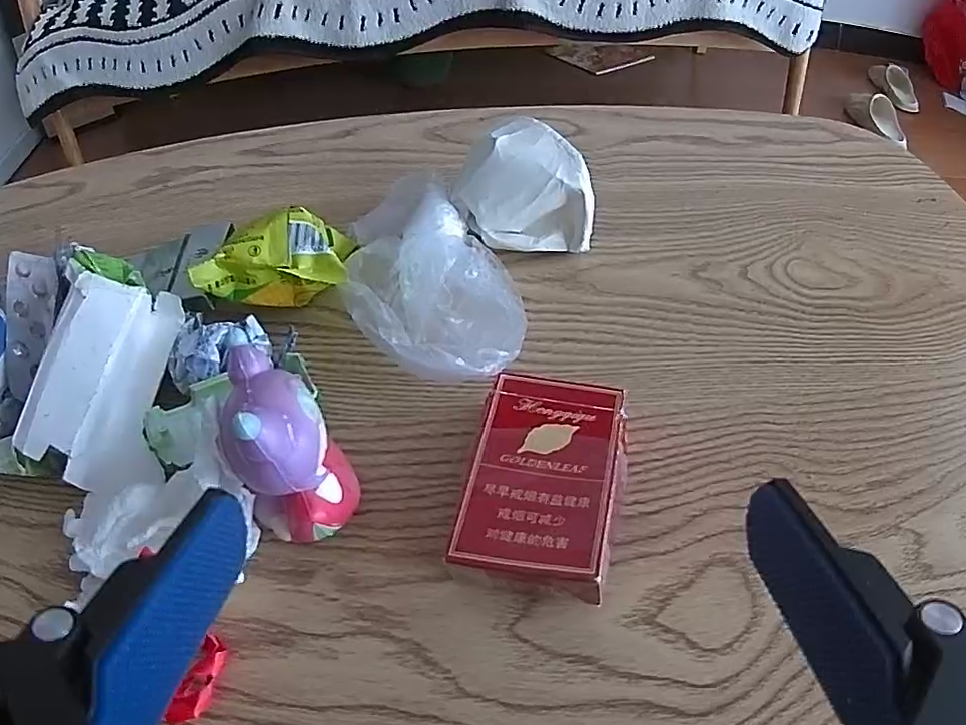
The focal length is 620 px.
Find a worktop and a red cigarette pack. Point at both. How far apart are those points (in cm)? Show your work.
Worktop: at (746, 307), depth ≈ 31.1 cm
Red cigarette pack: at (541, 473), depth ≈ 22.4 cm
Gap across the image ≈ 13.3 cm
Depth gap = 31.1 − 22.4 = 8.7 cm
Total distance = √(gap across the image² + depth gap²) = √(13.3² + 8.7²) = 15.9 cm
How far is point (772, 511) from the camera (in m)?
0.097
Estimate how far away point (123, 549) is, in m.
0.207
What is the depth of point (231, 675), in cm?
19.0
